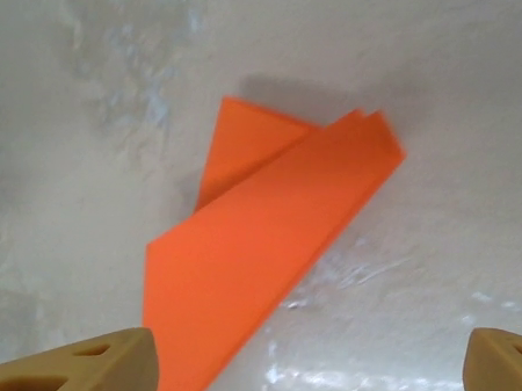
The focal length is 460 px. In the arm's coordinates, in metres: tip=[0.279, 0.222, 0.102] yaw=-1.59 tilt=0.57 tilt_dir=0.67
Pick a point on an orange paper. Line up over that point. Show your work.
Orange paper: at (222, 269)
Spot straight below the gripper: (400, 264)
Error right in the image ≈ -0.065 m
Error up in the image ≈ -0.002 m
Image right, in the arm's axes = (cos(yaw), sin(yaw)) = (cos(-1.59), sin(-1.59)) = (-0.019, -1.000)
Image up, in the arm's axes = (-sin(yaw), cos(yaw)) = (1.000, -0.019)
Move = error right × image right + error up × image up = -0.065 × (-0.019, -1.000) + (-0.002) × (1.000, -0.019) = (-0.001, 0.065) m
Goal = tip + move = (0.279, 0.222) + (-0.001, 0.065) = (0.278, 0.287) m
Length of the move = √((-0.001)² + 0.065²) = 0.065 m
Lined up before moving (within 0.02 m)? 0.065 ≥ 0.02, so no
